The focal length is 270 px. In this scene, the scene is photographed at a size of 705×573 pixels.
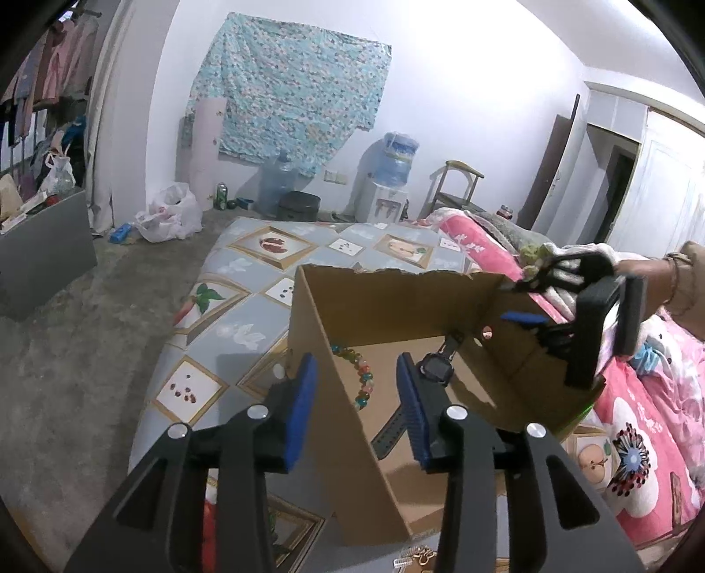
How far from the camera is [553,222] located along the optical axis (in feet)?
7.381

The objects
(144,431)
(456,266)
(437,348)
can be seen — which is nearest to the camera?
(144,431)

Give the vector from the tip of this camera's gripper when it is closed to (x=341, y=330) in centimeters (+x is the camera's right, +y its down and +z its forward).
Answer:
(-1.1, 0.0, 15.1)

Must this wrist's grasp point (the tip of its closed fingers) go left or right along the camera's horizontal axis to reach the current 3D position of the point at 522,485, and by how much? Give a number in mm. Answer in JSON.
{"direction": "right", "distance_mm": 44}

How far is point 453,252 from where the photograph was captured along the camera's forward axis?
0.597 meters

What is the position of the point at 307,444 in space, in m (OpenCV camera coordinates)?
(-0.037, 0.123, 0.200)

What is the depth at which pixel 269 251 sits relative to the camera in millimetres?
435

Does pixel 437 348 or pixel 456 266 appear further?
pixel 456 266

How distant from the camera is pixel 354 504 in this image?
0.405 ft

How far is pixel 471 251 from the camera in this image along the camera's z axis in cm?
65.9

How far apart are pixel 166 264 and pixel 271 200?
2.812ft

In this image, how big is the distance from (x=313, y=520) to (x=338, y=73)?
201.7cm

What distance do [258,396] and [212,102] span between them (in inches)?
67.71

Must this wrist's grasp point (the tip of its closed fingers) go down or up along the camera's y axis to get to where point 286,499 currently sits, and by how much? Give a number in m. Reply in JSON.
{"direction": "down", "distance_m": 0.118}

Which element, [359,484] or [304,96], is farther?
[304,96]

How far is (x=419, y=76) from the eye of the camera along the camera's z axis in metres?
1.408

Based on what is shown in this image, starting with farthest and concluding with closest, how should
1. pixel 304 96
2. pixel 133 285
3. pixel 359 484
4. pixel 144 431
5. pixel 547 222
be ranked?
pixel 547 222
pixel 304 96
pixel 133 285
pixel 144 431
pixel 359 484

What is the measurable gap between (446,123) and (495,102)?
0.549 metres

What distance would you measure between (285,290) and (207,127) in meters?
1.524

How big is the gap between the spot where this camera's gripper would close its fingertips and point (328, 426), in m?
0.055

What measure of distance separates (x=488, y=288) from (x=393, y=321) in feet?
0.486

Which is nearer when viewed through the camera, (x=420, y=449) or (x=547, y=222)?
(x=420, y=449)

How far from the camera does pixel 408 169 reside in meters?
1.684

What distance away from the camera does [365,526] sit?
112mm

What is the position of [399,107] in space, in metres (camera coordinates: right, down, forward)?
(0.329, -1.330, 1.545)

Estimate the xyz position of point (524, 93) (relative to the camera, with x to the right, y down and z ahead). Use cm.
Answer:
(151.7, -179.6, 151.3)

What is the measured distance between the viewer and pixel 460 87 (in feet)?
4.837
